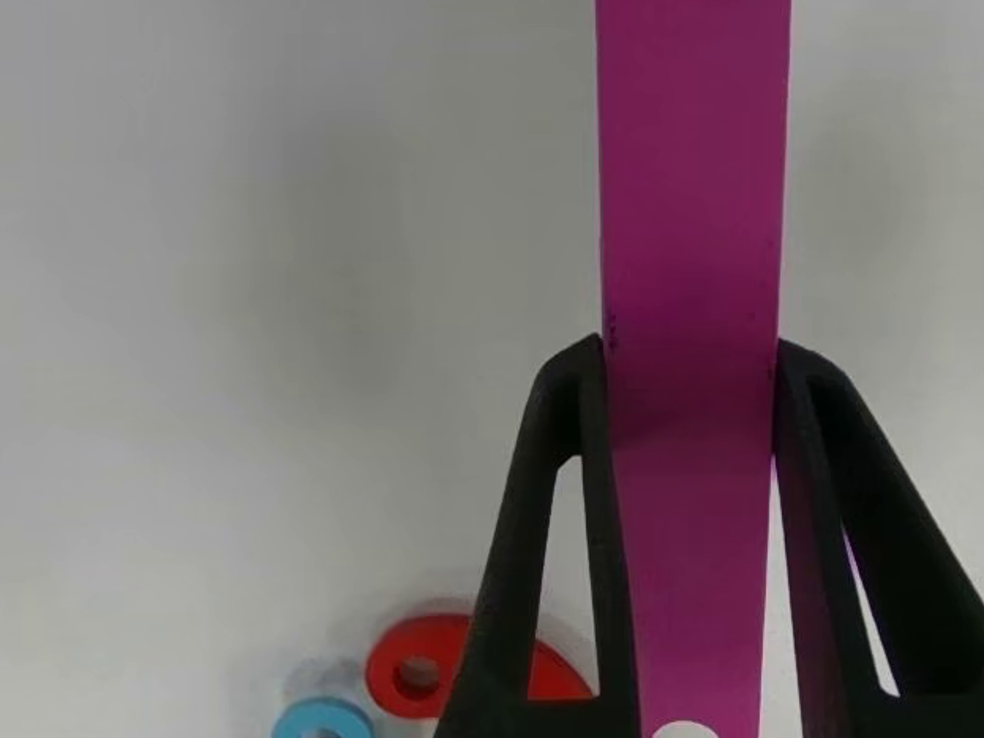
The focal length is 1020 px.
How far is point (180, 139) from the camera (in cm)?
18.9
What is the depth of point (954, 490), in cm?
20.3
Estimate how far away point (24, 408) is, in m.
0.198
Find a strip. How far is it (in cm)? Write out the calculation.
Location: (692, 95)
Edges: (602, 328), (777, 328)
Size in the image = 777 - 602 = 175 px
Physical size ≈ 2.1 cm
Distance from the camera = focal length × physical size / size in the image = 1020 × 2.1 / 175 = 12.2 cm
